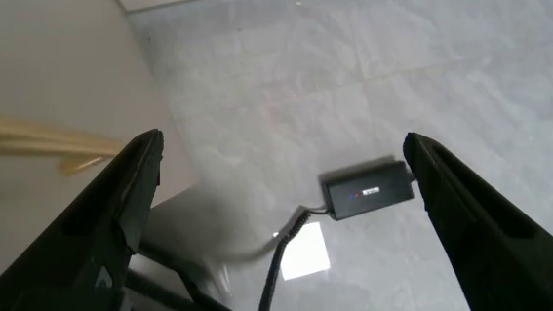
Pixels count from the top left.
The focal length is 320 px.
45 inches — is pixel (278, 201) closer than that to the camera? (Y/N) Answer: Y
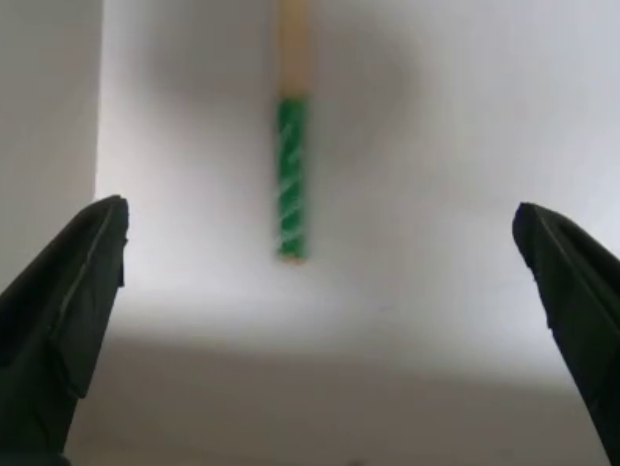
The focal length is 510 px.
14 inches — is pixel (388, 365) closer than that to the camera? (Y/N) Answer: Y
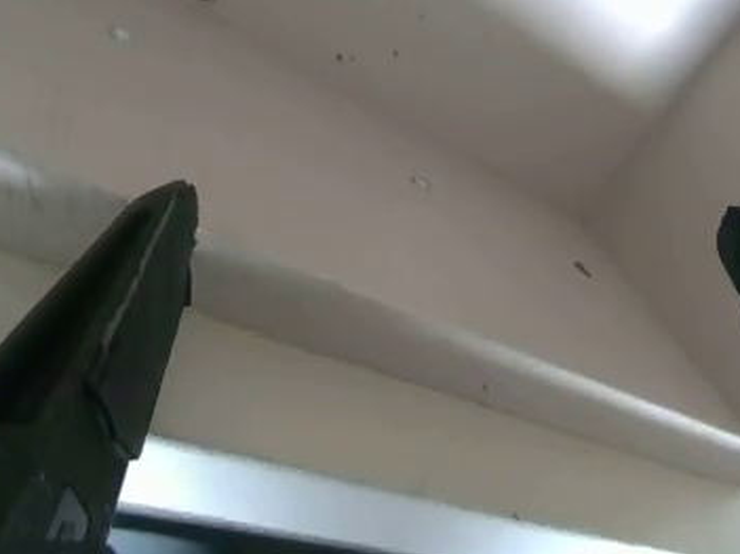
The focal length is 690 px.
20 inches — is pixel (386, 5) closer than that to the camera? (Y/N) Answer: Y
